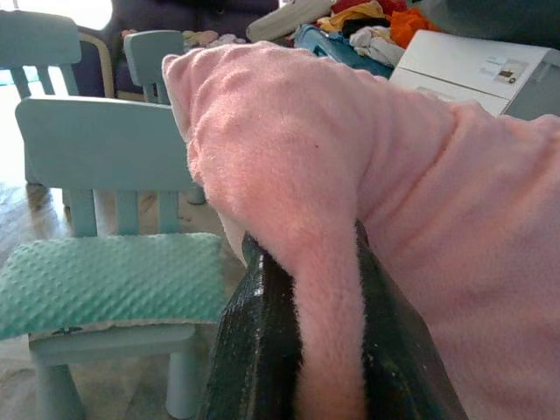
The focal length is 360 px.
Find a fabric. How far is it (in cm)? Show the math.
Pixel: (372, 43)
Edge pixels: (372, 58), (383, 28)
Apparent size = √((383 − 372)² + (58 − 28)²) = 32 px
True size ≈ 9.9 cm
Distance from the camera = focal length × true size / apparent size = 360 × 9.9 / 32 = 111.4 cm
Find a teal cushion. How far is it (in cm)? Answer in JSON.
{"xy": [73, 282], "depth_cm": 63.7}
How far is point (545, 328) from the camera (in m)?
0.088
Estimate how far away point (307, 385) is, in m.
0.056
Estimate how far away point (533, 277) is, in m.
0.092
